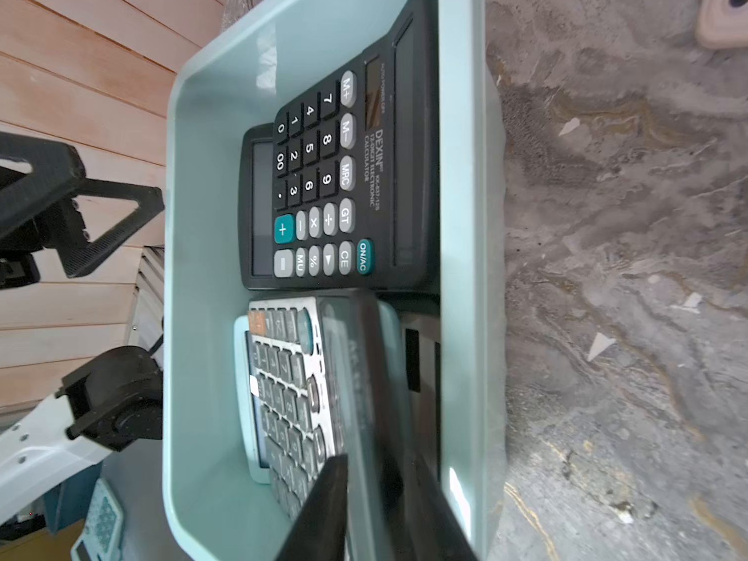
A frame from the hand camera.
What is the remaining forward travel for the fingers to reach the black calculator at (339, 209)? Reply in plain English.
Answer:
The forward distance from the fingertips along the approach axis to the black calculator at (339, 209) is 12.3 centimetres.
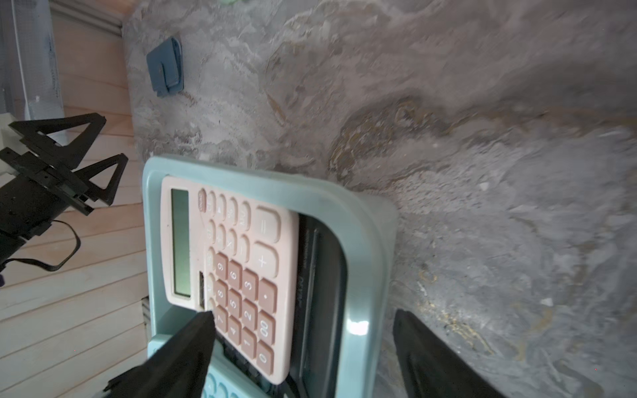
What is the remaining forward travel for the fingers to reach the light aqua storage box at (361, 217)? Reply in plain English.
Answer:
The forward distance from the fingertips along the approach axis to the light aqua storage box at (361, 217) is 0.8 centimetres.
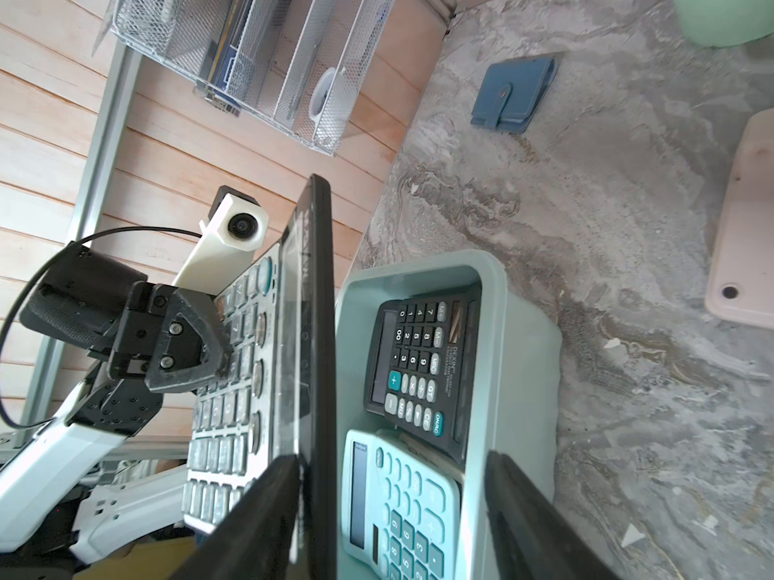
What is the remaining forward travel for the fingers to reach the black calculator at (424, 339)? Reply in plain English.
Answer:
The forward distance from the fingertips along the approach axis to the black calculator at (424, 339) is 19.0 centimetres.
